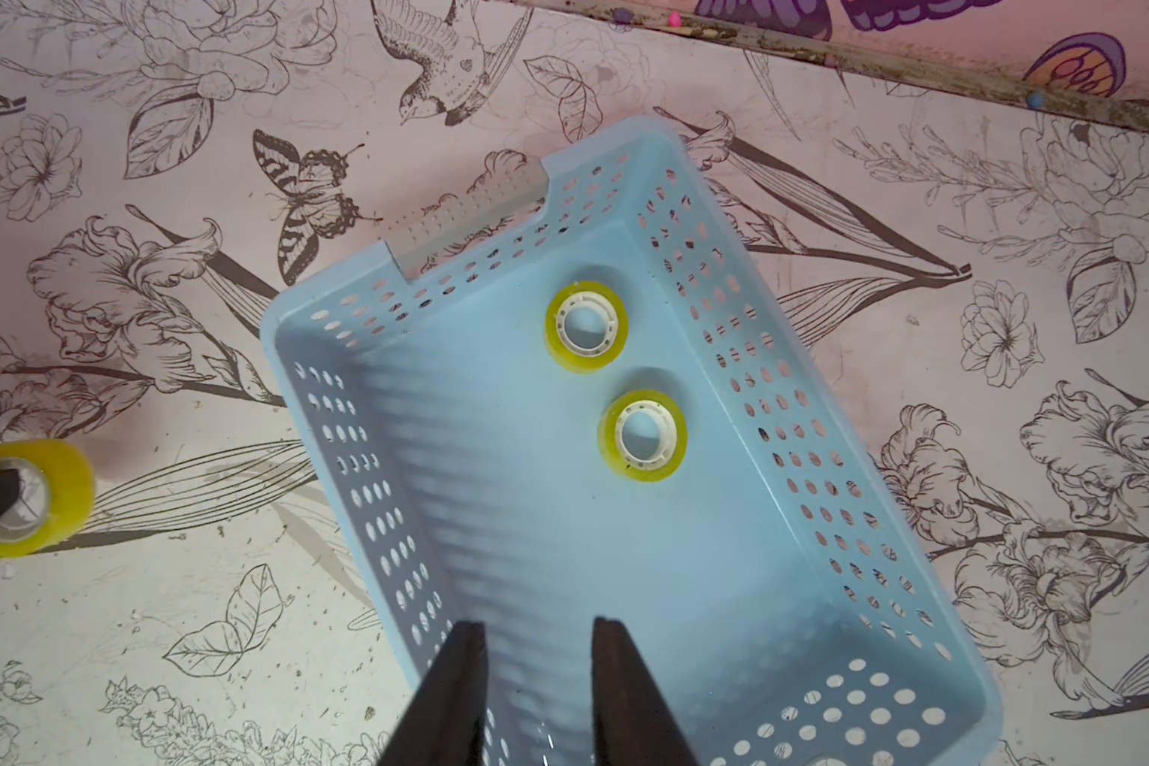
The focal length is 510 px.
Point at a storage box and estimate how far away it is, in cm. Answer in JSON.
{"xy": [531, 546], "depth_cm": 29.0}
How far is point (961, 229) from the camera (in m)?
0.336
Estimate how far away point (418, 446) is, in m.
0.295
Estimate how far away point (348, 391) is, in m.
0.282
